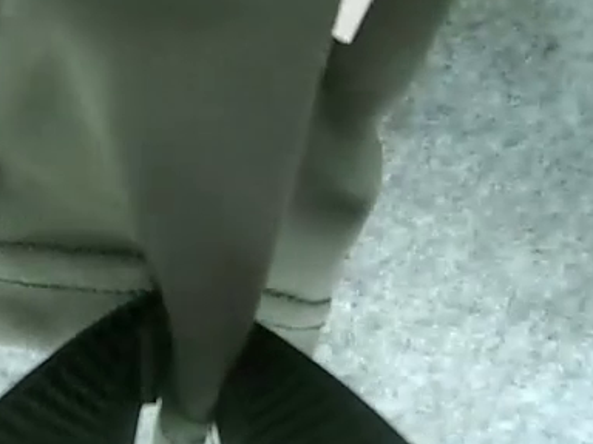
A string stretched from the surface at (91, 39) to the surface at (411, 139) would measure 7.7 centimetres.
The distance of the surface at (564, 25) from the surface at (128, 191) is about 10.1 centimetres.
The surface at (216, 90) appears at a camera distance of 11.9 centimetres.
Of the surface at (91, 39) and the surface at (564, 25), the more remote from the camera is the surface at (564, 25).
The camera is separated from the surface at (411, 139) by 16.0 centimetres.
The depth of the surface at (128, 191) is 12.7 centimetres.
